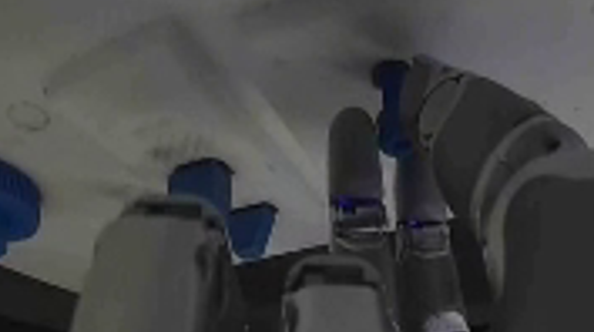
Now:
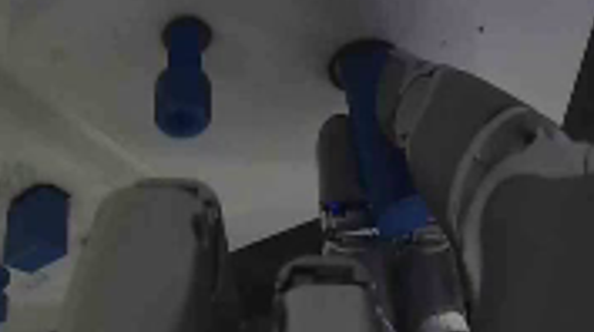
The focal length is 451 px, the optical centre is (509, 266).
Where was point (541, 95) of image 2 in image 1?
out of view
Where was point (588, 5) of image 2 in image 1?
out of view
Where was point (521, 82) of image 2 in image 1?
out of view
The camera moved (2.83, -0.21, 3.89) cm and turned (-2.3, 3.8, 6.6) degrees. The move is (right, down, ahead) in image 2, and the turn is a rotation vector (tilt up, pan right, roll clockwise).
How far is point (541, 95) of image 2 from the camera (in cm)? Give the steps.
Same point in image 1: out of view, so can't triangulate
Depth: about 19.8 cm
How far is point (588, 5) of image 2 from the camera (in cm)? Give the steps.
Same point in image 1: out of view, so can't triangulate
Depth: about 15.1 cm
